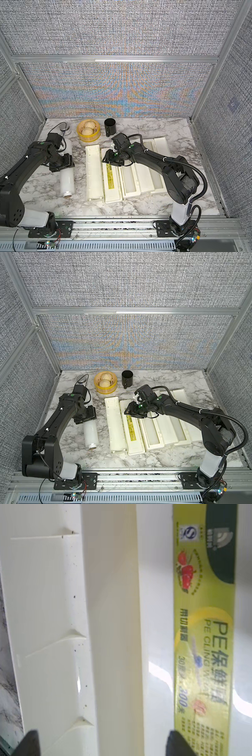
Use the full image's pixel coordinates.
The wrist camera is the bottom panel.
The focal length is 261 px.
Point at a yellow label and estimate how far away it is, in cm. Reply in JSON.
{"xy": [204, 615], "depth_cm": 13.3}
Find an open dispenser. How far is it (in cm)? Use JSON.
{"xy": [48, 576], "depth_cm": 21.8}
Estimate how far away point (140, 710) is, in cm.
16.9
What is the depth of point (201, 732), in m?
0.148
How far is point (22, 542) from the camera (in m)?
0.197
